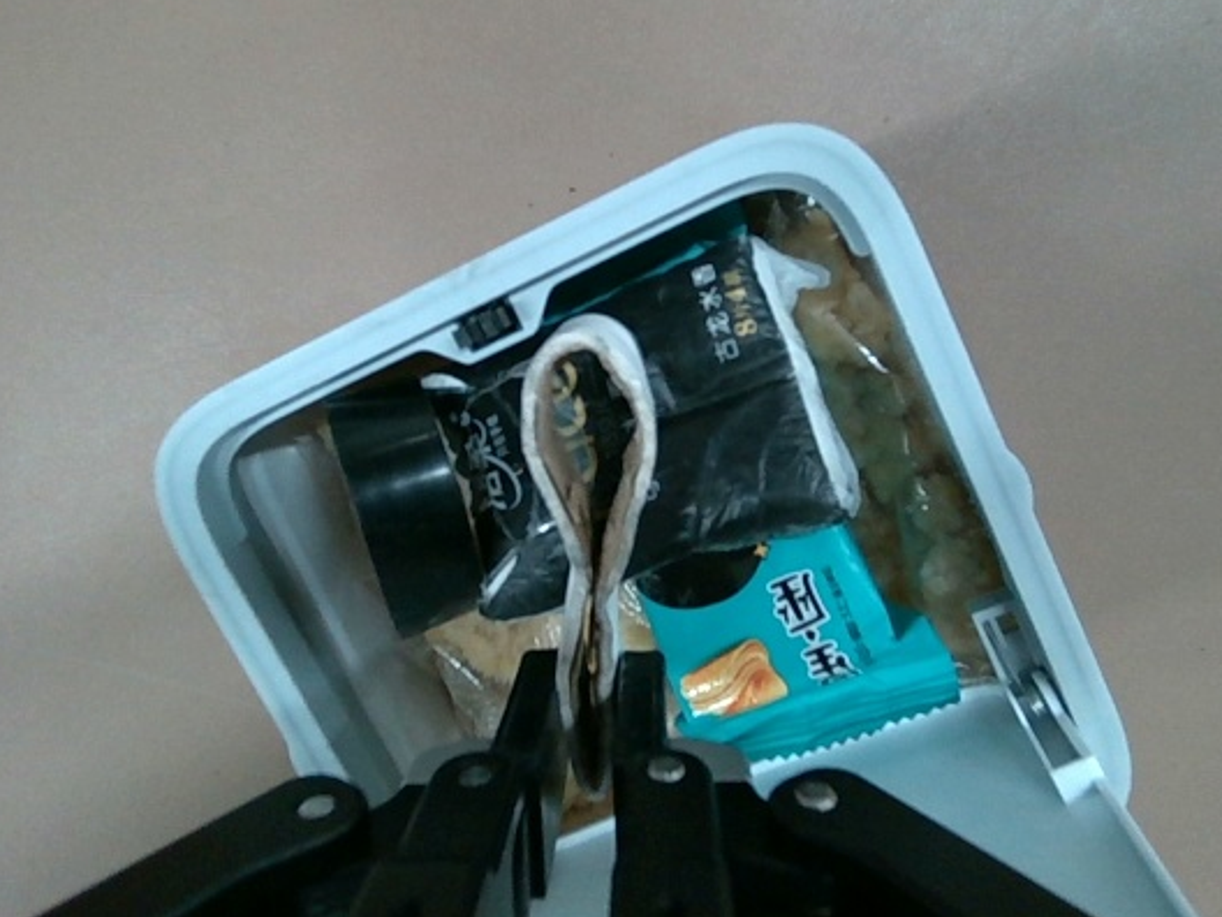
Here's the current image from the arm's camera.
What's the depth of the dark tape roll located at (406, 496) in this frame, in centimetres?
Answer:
16.9cm
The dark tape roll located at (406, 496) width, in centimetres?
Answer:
2.0cm
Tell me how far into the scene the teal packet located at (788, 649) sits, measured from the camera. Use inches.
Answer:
7.1in
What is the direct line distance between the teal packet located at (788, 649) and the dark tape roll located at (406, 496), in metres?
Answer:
0.081m
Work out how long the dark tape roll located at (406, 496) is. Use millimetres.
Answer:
46mm
